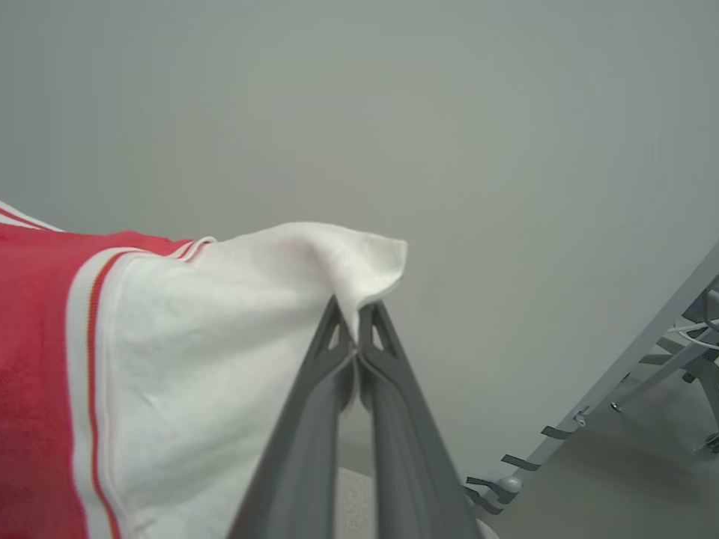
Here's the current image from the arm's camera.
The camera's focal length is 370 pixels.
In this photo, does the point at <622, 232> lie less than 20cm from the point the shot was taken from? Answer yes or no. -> no
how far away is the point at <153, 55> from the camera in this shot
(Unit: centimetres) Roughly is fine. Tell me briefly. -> The point at <153, 55> is at a depth of 43cm.
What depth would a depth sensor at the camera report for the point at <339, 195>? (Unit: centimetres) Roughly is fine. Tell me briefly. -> Relative to the camera, the point at <339, 195> sits at a depth of 47cm.
